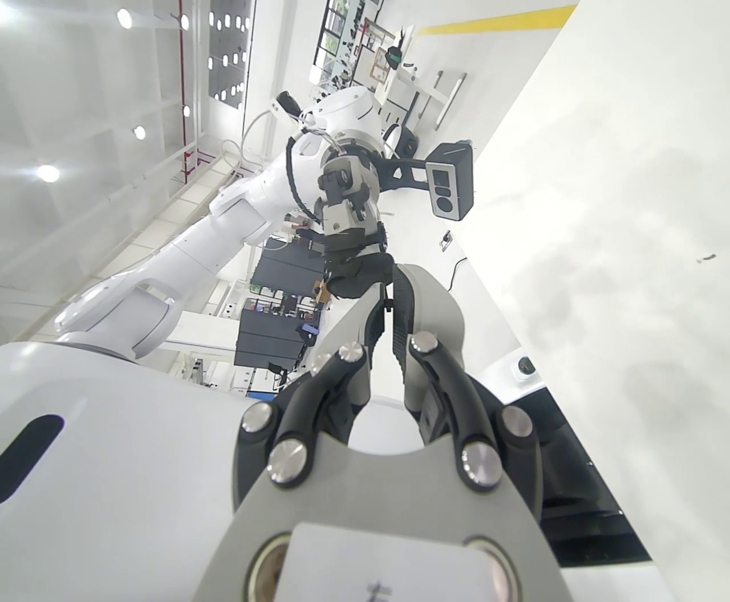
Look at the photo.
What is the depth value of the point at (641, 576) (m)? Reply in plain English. The photo places the point at (641, 576) at a depth of 0.42 m.
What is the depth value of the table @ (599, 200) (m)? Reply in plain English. The photo places the table @ (599, 200) at a depth of 0.34 m.
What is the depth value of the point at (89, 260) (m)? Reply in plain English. The photo places the point at (89, 260) at a depth of 4.60 m.
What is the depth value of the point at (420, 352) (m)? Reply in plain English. The photo places the point at (420, 352) at a depth of 0.08 m.
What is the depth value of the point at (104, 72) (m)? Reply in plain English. The photo places the point at (104, 72) at a depth of 4.07 m.
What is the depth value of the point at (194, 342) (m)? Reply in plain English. The photo places the point at (194, 342) at a depth of 4.91 m.
